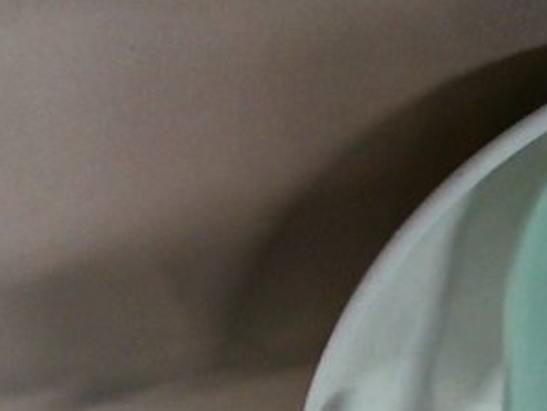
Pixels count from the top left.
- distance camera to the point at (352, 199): 15.6 centimeters
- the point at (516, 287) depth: 16.0 centimeters
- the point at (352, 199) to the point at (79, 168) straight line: 5.8 centimeters
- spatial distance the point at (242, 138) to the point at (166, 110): 1.6 centimeters
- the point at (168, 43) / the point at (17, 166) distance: 4.1 centimeters
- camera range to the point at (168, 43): 13.9 centimeters
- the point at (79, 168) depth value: 14.8 centimeters
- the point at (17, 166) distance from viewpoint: 14.7 centimeters
